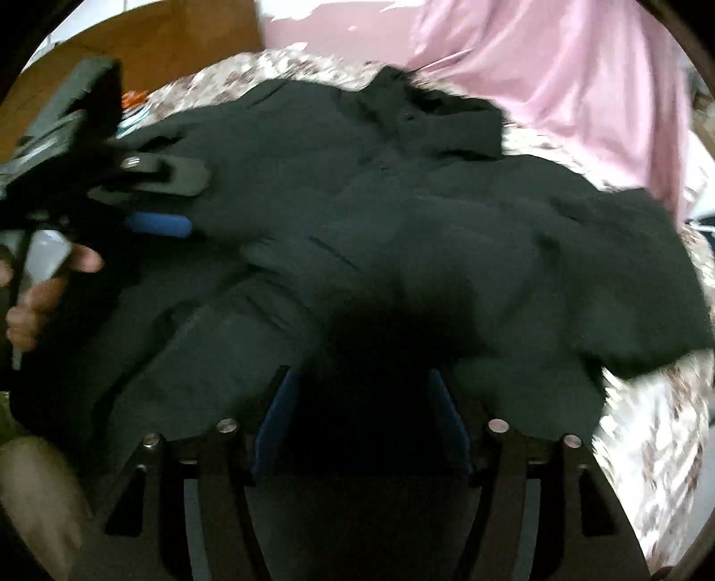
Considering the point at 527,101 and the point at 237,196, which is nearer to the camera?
the point at 237,196

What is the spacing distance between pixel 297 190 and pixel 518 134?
668 mm

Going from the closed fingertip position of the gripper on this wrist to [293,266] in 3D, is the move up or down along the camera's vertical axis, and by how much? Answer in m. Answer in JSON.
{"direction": "up", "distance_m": 0.063}

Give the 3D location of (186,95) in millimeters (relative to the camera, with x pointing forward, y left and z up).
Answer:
(622, 618, 738)

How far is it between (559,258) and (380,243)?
0.486 feet

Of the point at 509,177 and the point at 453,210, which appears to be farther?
the point at 509,177

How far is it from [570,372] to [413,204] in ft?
0.602

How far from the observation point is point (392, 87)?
0.943ft

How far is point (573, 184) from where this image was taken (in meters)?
0.232

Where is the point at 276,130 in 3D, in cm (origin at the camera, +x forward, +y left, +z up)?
(26.0, 9.5, 19.6)

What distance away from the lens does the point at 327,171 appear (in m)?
0.243

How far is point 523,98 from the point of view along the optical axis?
63.7 centimetres

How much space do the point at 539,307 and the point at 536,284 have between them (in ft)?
0.064

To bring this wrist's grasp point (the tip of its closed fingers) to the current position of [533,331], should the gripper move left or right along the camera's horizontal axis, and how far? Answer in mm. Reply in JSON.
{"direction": "right", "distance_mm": 110}

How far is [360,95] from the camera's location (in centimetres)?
31.6

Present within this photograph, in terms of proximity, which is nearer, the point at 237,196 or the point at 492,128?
the point at 237,196

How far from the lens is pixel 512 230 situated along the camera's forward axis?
201 mm

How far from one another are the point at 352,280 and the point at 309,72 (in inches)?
35.29

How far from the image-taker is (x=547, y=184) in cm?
23.6

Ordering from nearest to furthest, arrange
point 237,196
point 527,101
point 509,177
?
point 237,196 → point 509,177 → point 527,101

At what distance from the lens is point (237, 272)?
19.4 cm

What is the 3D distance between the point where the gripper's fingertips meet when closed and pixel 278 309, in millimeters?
83

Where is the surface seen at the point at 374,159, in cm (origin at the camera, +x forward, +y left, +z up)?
(27.2, -1.5, 15.6)

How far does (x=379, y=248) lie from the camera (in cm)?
19.9

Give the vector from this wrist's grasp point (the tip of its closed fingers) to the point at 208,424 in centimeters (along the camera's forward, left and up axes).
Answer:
(1.0, 9.4, -3.8)

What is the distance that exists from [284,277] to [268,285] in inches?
0.51

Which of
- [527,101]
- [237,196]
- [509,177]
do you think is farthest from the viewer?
[527,101]
